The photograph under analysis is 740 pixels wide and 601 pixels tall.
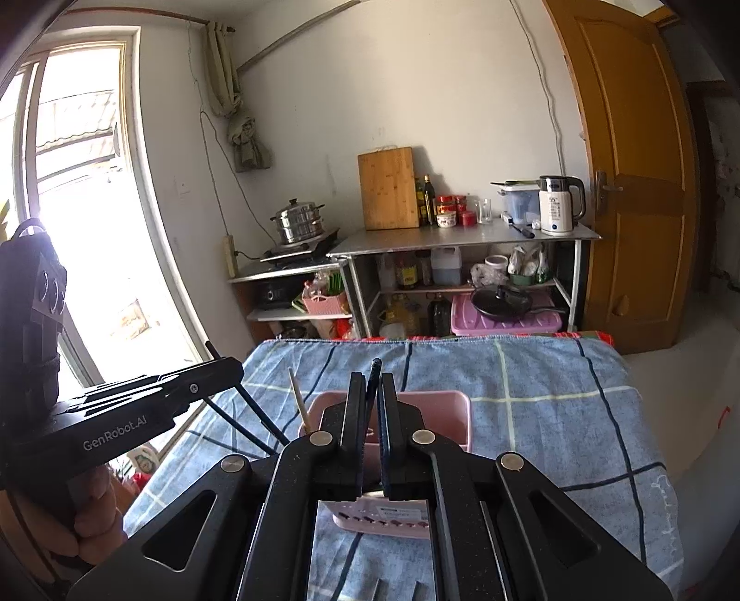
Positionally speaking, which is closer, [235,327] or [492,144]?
[492,144]

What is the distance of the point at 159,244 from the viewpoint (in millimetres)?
1107

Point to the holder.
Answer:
(416, 402)

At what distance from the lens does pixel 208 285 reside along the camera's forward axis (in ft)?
4.401

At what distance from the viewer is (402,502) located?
0.187m

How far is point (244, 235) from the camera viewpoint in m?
1.554

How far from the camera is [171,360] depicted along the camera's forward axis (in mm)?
2177

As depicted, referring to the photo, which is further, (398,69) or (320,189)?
(320,189)

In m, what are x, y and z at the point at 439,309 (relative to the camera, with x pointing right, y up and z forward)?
(0.406, 0.009, 1.581)

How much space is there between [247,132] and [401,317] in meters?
1.479

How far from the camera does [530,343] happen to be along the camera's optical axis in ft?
1.507

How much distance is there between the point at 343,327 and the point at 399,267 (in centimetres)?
46.3

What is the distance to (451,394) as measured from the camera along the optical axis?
24.2 centimetres

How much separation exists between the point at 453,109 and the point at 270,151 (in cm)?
111.5

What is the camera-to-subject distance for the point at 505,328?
115.2 centimetres

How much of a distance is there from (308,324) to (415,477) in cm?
170.2

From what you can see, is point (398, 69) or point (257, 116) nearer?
point (398, 69)

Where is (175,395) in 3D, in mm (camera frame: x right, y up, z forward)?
(-95, -42, 113)
